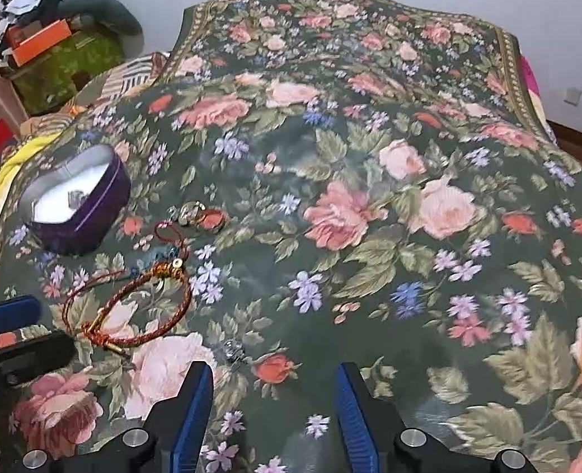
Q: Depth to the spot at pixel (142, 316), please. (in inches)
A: roughly 7.2 in
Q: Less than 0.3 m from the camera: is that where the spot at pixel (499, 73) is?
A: no
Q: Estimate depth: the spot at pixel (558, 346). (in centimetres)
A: roughly 9.9 cm
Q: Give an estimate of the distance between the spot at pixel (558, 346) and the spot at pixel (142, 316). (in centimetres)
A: roughly 20.7 cm
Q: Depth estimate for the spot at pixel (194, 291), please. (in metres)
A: roughly 0.192 m
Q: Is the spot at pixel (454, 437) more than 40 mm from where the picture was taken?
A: yes
